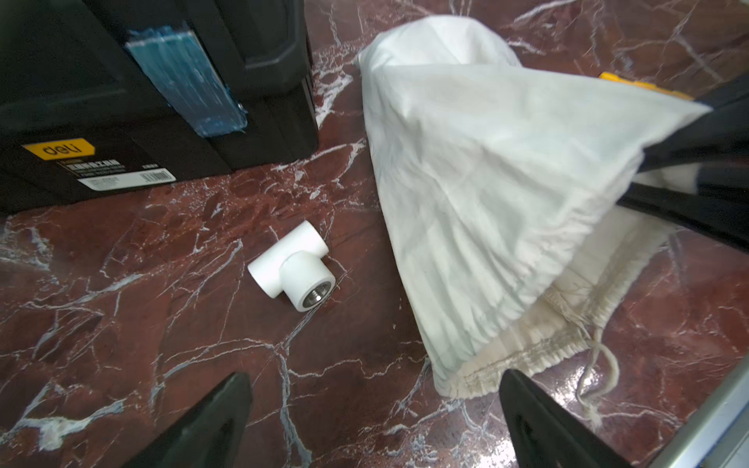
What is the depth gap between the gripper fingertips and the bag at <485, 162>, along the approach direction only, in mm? 64mm
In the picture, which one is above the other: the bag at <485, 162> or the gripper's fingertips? the bag at <485, 162>
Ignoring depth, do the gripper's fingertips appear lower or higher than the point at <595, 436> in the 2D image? higher
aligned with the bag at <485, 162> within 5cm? nope
